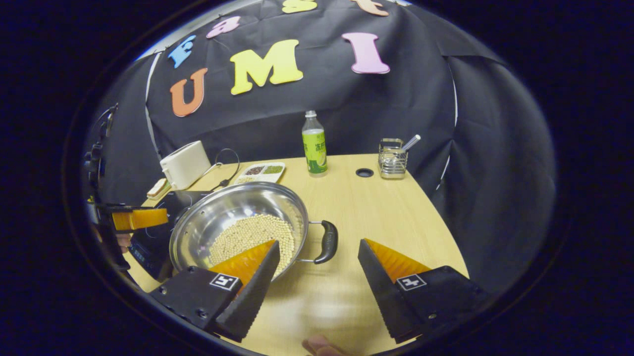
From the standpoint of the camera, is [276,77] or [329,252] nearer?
[329,252]

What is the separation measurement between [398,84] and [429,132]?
303 millimetres

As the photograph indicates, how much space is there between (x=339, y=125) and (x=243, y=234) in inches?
24.48

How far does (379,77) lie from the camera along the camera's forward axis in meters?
0.52

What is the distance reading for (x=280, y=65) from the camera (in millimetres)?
528

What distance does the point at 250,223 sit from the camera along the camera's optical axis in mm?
301

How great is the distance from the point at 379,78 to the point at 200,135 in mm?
960

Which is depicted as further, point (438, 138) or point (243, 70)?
point (438, 138)

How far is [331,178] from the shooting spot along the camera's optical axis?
1.519 feet

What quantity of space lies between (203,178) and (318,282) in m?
0.66

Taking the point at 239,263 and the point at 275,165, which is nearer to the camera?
the point at 239,263

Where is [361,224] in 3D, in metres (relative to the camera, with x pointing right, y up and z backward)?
(0.084, -0.095, -0.293)

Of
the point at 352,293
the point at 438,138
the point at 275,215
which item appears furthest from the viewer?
the point at 438,138

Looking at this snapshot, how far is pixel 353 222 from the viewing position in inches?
11.81

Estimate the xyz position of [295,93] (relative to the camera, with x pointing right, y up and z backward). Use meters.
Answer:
(-0.103, 0.453, -0.604)

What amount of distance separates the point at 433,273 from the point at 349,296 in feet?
0.52

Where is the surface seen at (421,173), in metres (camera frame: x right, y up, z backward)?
(0.562, 0.052, -0.734)

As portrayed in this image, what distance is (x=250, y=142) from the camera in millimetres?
731

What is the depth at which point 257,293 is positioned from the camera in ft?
0.24

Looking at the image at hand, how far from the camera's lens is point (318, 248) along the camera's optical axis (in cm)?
25.5

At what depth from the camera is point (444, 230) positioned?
9.02 inches

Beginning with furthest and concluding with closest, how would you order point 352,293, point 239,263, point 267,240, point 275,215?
point 275,215
point 267,240
point 352,293
point 239,263

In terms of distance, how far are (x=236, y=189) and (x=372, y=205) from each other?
30.7 centimetres
